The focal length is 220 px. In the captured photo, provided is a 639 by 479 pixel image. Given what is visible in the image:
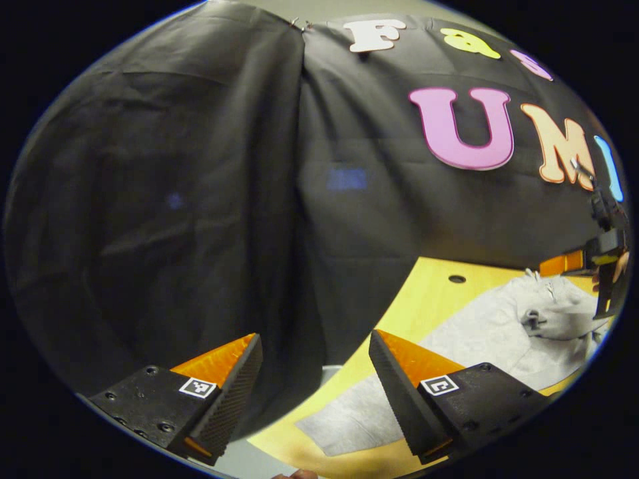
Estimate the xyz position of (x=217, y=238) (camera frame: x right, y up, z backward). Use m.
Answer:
(-0.197, 0.003, -0.378)

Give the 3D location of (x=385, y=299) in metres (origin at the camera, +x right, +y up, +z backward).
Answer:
(0.246, -0.255, -0.742)

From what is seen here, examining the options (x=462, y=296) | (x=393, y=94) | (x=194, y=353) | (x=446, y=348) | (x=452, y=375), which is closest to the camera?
(x=452, y=375)

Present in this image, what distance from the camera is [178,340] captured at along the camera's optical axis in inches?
11.75

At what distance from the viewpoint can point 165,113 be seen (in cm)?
23.7

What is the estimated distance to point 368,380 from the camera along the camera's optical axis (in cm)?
23.4

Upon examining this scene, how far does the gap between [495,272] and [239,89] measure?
921mm

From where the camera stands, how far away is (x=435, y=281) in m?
0.521

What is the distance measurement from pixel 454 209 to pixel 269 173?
55.1cm

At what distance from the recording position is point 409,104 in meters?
0.512

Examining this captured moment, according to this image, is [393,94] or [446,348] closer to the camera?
[446,348]

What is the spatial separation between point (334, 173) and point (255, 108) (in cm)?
36.3

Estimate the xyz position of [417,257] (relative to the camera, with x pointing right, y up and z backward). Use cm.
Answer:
(33.4, -6.7, -67.3)

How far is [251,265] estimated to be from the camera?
0.459m

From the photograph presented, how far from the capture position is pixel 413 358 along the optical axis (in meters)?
0.094

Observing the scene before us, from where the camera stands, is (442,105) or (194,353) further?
(442,105)

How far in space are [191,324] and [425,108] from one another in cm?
89.0

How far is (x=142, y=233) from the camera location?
0.818 ft

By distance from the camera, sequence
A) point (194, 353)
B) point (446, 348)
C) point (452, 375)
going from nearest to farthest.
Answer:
1. point (452, 375)
2. point (446, 348)
3. point (194, 353)

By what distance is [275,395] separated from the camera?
1.754 ft

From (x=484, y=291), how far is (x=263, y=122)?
2.493 feet

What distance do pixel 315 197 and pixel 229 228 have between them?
396mm

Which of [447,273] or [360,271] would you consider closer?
[447,273]
